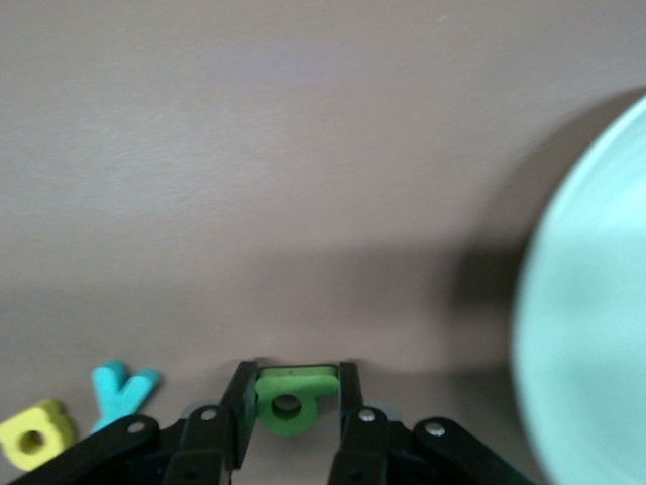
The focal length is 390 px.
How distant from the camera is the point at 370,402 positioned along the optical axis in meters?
0.156

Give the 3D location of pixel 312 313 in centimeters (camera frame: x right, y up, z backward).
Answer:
(-0.5, -2.8, -16.0)

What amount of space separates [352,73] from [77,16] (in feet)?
0.367

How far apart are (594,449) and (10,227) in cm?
25.2

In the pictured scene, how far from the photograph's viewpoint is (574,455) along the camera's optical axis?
147 mm

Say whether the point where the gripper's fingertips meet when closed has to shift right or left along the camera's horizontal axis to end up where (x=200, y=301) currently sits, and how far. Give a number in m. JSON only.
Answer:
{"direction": "left", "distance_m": 0.041}

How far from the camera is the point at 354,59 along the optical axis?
0.497ft

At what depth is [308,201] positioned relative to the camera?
156 millimetres

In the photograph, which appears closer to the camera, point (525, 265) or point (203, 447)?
point (203, 447)

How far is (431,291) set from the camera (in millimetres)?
157

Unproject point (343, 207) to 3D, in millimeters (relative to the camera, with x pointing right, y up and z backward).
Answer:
(7, 15, -156)

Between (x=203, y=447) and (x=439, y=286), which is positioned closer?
(x=203, y=447)

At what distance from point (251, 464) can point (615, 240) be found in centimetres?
17.2

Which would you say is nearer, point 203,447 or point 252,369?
point 203,447

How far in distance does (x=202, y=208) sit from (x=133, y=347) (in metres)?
0.066

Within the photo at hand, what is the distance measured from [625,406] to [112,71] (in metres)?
0.244

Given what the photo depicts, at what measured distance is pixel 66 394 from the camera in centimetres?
16.6

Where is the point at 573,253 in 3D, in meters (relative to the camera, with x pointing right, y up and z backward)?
(0.093, -0.003, -0.145)

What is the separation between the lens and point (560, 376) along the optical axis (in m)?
0.150

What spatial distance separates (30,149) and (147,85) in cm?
5.5

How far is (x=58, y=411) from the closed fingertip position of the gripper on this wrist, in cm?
10.4

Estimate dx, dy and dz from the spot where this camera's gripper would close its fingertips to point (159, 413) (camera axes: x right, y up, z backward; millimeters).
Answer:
(-60, -13, -1)

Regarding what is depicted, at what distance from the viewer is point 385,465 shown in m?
0.091

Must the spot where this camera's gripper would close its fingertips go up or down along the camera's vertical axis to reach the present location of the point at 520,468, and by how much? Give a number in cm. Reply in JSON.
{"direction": "down", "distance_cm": 3.3}

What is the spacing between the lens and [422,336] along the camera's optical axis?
15.8 centimetres
